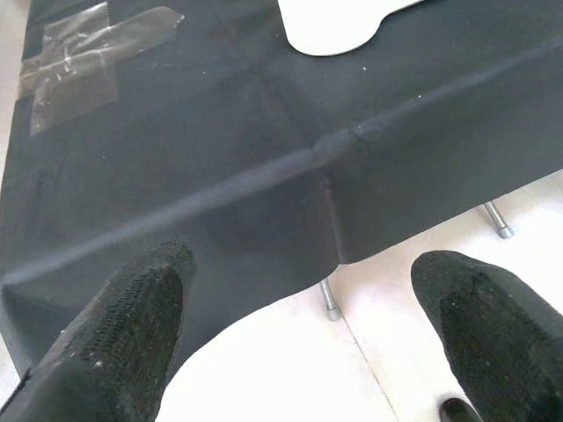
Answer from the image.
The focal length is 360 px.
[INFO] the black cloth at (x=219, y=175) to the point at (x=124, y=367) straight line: 15.3 centimetres.
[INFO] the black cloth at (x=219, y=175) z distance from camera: 20.6 centimetres.
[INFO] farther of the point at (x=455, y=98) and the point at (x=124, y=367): The point at (x=455, y=98).
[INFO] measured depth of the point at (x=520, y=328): 6.4 centimetres.
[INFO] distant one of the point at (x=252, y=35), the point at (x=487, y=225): The point at (x=487, y=225).
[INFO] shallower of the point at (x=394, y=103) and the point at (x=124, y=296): The point at (x=124, y=296).
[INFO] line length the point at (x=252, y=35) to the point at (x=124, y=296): 25.6 centimetres.
